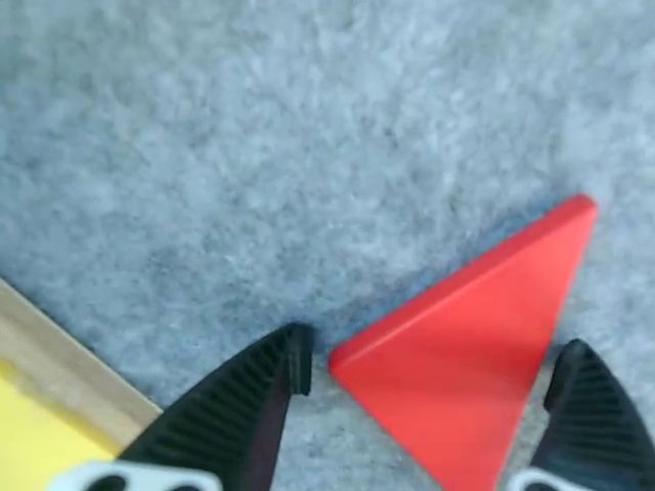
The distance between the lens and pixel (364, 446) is 131 millimetres.
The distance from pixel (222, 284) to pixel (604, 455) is 84 millimetres.
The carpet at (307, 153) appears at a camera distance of 95 millimetres.
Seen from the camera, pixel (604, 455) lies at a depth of 79 millimetres.
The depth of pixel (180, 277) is 109 millimetres.
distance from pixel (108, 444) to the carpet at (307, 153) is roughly 92 millimetres
